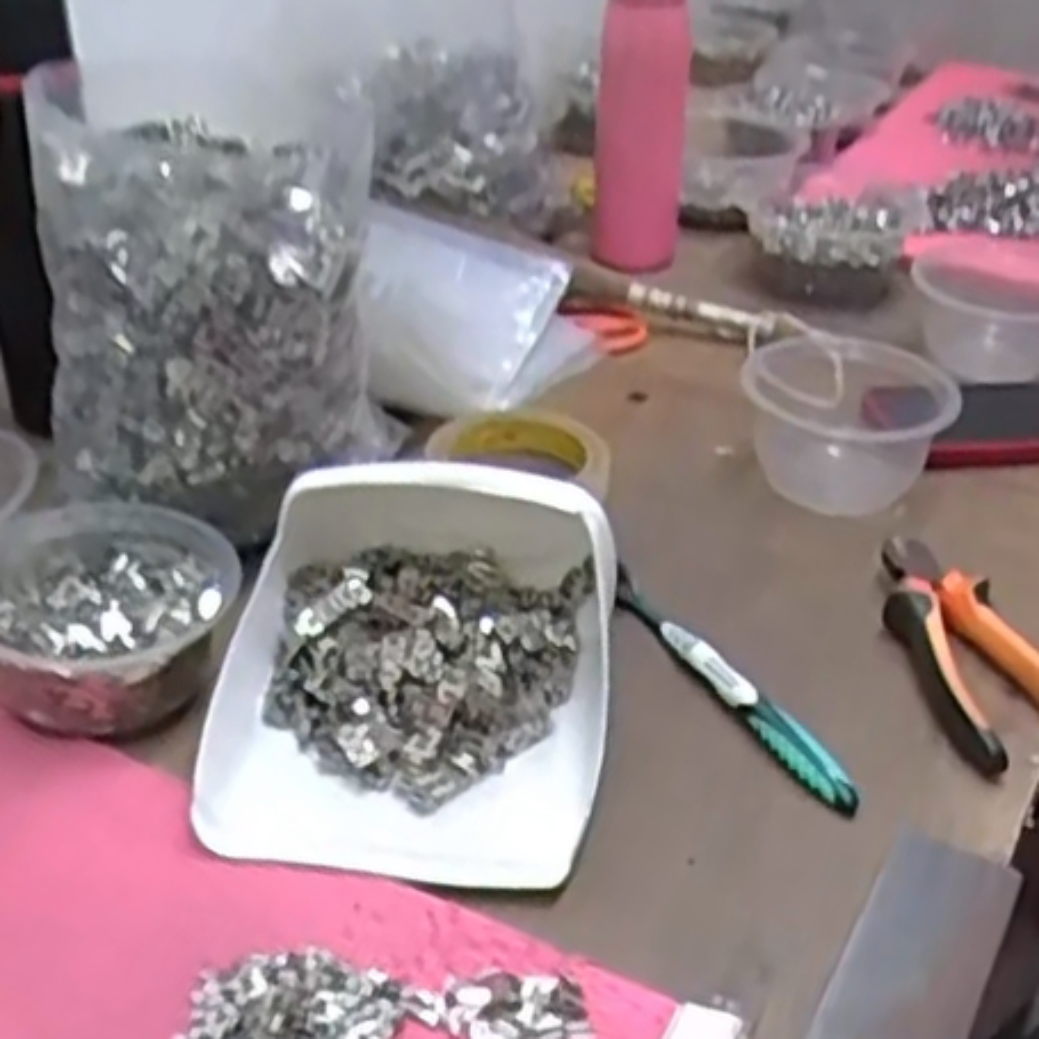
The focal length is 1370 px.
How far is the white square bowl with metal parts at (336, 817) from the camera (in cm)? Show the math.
Edges: (411, 461), (411, 883)
Real span ≈ 17.2 cm
Span in the image = 883 - 461 = 422 px
Distance from the camera = focal length × real span / span in the image = 1370 × 17.2 / 422 = 55.8 cm
